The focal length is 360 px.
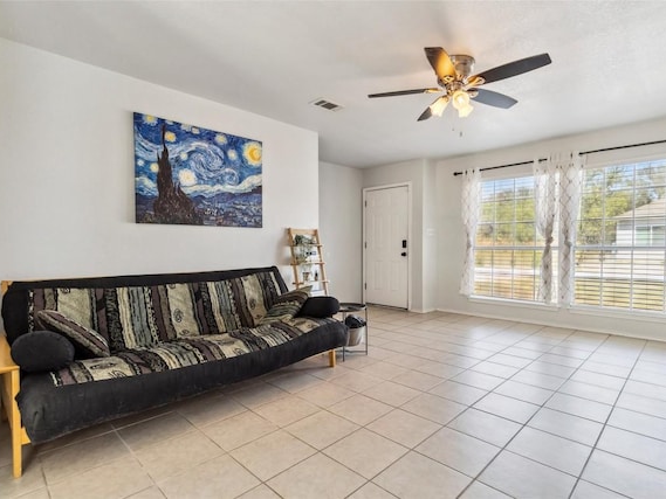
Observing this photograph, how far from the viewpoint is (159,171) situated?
3.05 meters

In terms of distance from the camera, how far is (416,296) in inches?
225

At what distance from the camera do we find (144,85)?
2981mm

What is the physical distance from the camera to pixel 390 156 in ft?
17.9

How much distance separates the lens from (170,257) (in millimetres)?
3146

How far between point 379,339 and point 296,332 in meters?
1.58

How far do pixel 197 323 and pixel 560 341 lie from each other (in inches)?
147

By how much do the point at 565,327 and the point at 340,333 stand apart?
10.6ft

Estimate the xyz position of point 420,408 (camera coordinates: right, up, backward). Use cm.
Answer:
(58, -104, -239)

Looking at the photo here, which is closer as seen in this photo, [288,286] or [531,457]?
[531,457]

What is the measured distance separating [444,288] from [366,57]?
4066 mm

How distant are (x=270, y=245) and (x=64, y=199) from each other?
1.84m

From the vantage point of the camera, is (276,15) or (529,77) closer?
(276,15)

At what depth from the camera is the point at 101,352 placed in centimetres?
217

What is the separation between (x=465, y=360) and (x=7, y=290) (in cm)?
347

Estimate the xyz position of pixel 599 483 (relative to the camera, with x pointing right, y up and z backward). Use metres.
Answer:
(1.21, -1.06, -1.64)

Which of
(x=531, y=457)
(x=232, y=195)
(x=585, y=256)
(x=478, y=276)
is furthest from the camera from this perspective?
(x=478, y=276)

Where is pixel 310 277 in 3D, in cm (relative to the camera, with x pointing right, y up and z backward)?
(-27, -34, -435)

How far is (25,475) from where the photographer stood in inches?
67.9

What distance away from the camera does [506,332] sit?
14.3 ft

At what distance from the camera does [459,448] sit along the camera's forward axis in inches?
75.8

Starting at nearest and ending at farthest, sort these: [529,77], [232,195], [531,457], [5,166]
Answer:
[531,457], [5,166], [529,77], [232,195]

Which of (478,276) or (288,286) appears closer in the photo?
(288,286)
